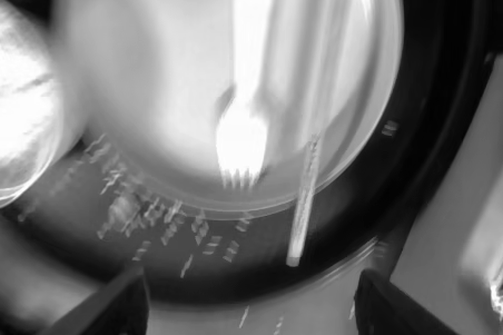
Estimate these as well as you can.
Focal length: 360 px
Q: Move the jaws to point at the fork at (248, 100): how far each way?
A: Right: 0.001 m, up: 0.012 m.
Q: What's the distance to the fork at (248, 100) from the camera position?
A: 0.210 m.
